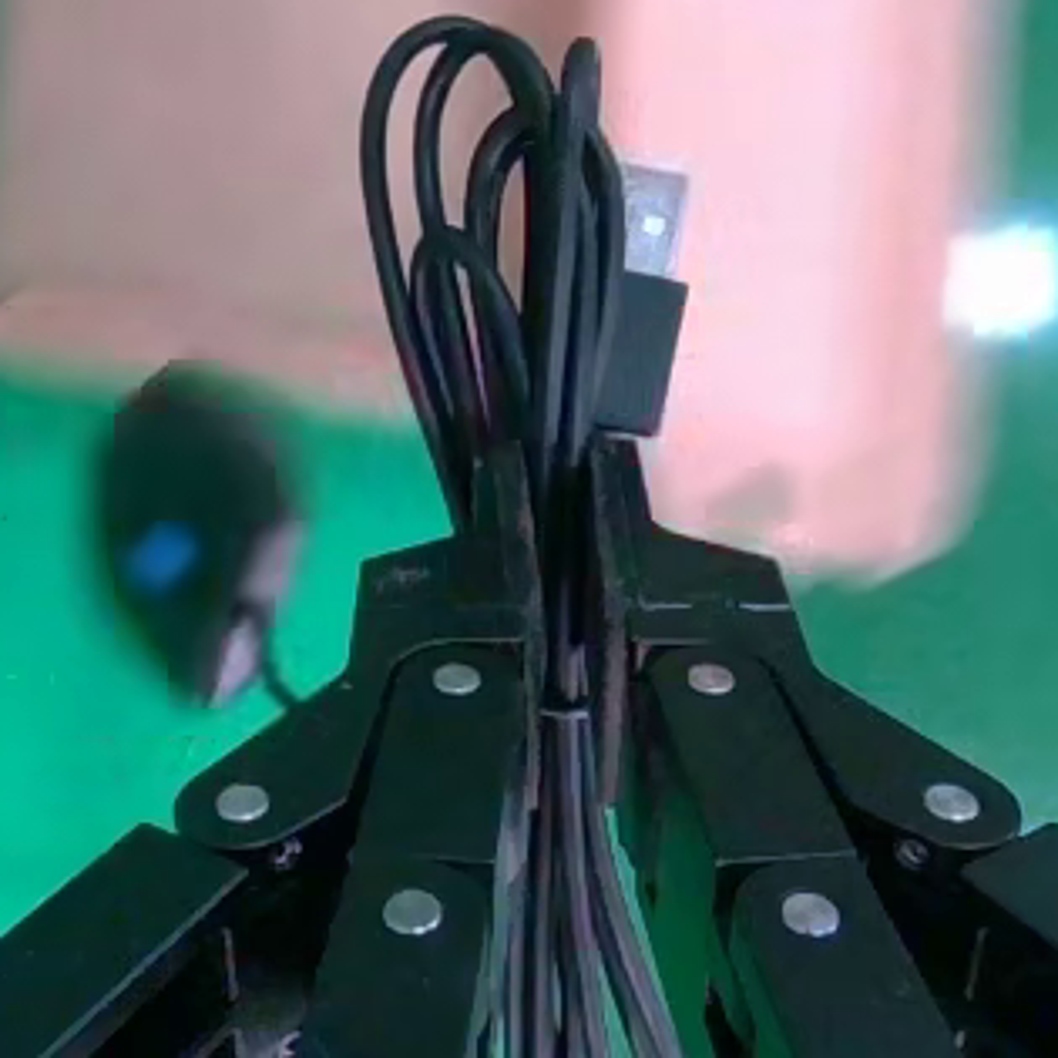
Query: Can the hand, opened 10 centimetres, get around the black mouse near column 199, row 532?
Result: yes
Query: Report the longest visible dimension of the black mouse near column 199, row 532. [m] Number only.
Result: 0.094
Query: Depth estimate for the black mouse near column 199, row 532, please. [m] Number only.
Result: 0.413
